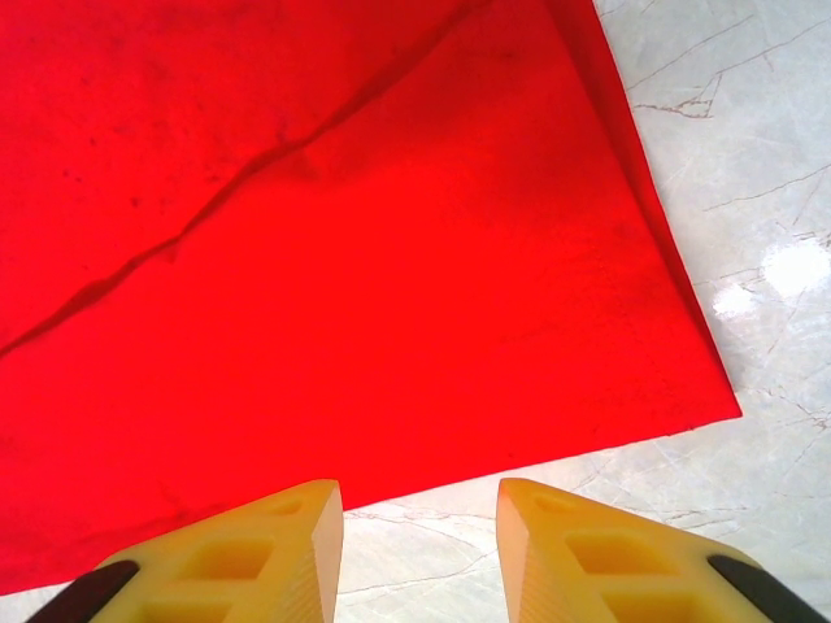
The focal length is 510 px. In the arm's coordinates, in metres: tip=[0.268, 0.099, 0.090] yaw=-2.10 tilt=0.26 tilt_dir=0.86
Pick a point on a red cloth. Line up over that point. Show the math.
Red cloth: pixel (425, 288)
Spot straight below the gripper: (479, 326)
Gap right in the picture ~ -0.018 m
Gap up in the picture ~ 0.011 m
Picture right, in the arm's axes = (cos(yaw), sin(yaw)) = (cos(-2.10), sin(-2.10)) = (-0.505, -0.863)
Picture up, in the arm's axes = (-sin(yaw), cos(yaw)) = (0.863, -0.505)
Move = gap right * picture right + gap up * picture up = -0.018 * (-0.505, -0.863) + 0.011 * (0.863, -0.505) = (0.019, 0.010) m
Target = tip + move = (0.268, 0.099) + (0.019, 0.010) = (0.287, 0.109) m
Length of the move = sqrt(0.019**2 + 0.010**2) = 0.021 m
Lined up already (within 0.02 m)? 0.021 >= 0.02, so no
